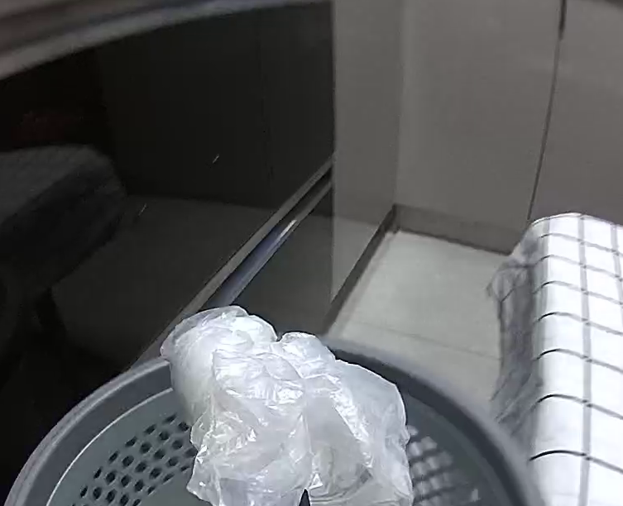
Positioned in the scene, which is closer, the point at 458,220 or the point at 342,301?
the point at 342,301

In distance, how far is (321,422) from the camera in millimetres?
121

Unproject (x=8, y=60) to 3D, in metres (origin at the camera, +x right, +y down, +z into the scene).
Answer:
(-0.156, -0.115, 0.228)

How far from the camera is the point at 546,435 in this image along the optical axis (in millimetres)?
271

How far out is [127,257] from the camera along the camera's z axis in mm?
366

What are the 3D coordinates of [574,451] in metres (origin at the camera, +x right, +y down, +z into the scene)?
(0.159, 0.106, 0.254)

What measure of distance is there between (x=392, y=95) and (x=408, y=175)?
260 millimetres

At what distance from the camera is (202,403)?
0.118m

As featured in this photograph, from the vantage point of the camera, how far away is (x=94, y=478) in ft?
0.832

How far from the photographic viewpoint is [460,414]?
0.844 feet

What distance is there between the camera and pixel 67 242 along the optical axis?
304 millimetres

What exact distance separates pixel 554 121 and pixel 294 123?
0.758 meters

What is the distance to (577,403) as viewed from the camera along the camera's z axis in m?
0.288

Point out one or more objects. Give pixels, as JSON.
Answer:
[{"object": "crumpled clear plastic bag", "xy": [291, 419]}]

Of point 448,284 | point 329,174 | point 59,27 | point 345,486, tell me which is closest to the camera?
point 345,486

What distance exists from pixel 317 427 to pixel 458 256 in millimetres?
1233

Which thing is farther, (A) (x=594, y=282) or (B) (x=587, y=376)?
(A) (x=594, y=282)

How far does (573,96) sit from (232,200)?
91.6 cm
